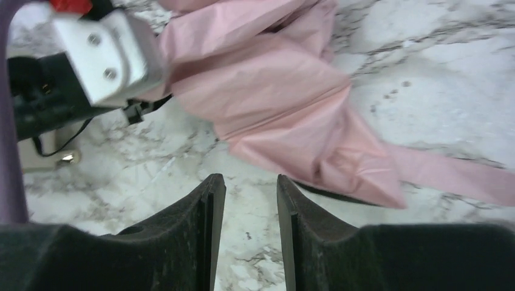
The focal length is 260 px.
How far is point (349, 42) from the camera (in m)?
0.262
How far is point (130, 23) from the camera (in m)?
0.146
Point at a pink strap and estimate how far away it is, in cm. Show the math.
Position in the image: (472, 180)
Edges: (446, 192), (455, 158)
Size in the image = √((455 - 446)² + (192 - 158)²) = 35 px
Physical size ≈ 3.0 cm
Distance from the camera = focal length × physical size / size in the image = 260 × 3.0 / 35 = 22.3 cm
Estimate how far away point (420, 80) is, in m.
0.236
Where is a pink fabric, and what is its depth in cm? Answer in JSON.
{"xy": [256, 82], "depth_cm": 19.5}
